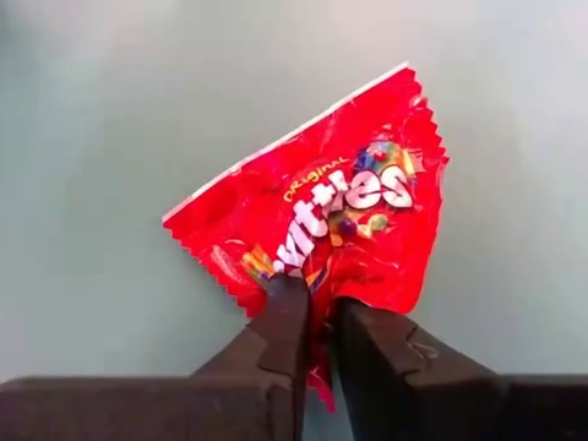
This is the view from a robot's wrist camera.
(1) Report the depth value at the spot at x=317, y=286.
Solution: approx. 9.3 centimetres
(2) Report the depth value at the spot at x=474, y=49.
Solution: approx. 12.2 centimetres
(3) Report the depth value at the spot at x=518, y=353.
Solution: approx. 8.8 centimetres
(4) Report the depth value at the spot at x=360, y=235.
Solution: approx. 9.4 centimetres
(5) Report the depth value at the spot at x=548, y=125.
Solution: approx. 11.2 centimetres
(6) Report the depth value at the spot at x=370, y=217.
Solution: approx. 9.5 centimetres
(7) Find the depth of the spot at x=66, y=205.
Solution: approx. 10.1 centimetres
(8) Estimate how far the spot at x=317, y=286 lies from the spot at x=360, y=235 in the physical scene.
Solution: approx. 1.5 centimetres
